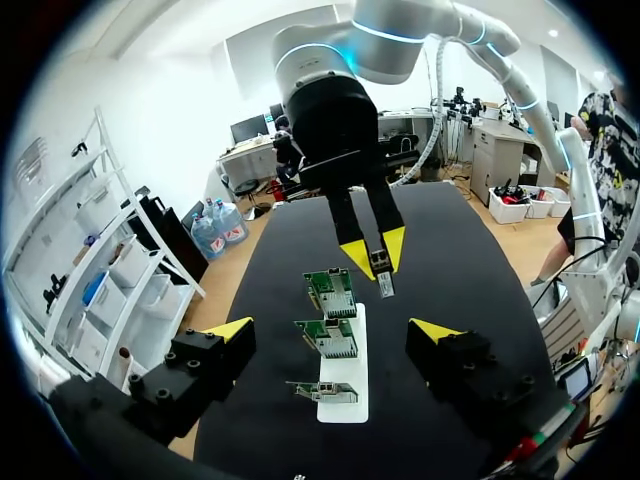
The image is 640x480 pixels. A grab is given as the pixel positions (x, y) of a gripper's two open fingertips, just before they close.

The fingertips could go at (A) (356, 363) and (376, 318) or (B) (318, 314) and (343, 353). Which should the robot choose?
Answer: B

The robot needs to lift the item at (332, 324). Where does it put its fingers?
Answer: [[296, 332], [356, 332]]

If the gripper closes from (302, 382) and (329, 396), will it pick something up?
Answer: No

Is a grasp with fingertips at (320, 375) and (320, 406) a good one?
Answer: Yes

